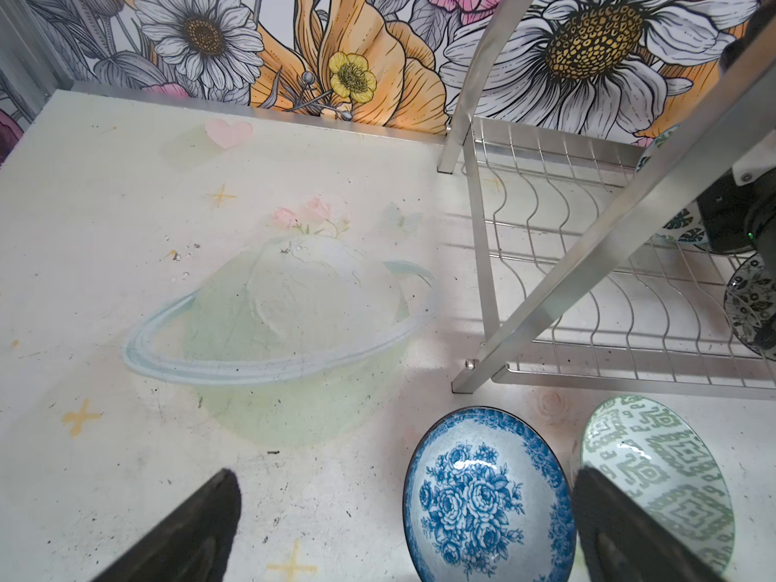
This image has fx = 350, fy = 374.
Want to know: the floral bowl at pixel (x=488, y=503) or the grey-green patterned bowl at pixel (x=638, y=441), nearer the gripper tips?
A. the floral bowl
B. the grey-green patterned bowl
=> A.
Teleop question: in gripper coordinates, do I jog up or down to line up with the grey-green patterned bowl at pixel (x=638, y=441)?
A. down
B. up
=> A.
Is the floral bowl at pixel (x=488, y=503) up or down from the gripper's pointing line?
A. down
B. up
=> A.
